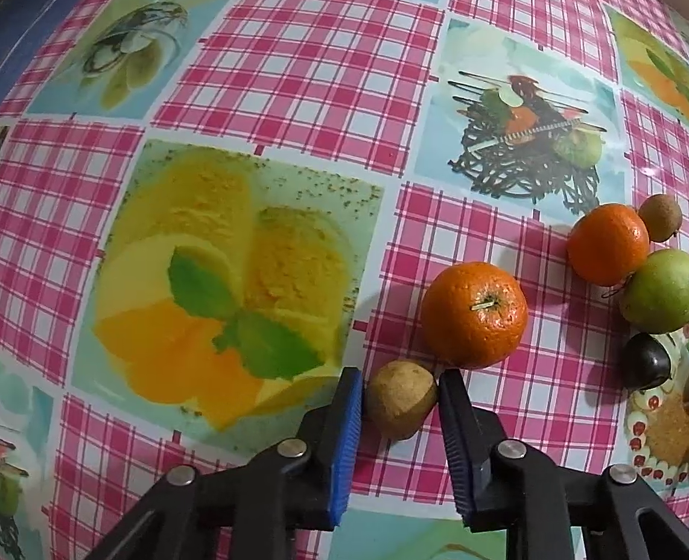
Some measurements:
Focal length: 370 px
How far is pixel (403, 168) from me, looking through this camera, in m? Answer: 0.149 m.
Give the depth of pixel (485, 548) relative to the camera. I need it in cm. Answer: It's about 11.4 cm away.
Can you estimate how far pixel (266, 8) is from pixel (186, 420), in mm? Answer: roughly 212 mm
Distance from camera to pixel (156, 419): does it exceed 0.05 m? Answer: yes
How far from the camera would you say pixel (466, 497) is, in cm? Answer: It's roughly 6.3 cm from the lens.
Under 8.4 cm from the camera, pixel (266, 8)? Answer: no
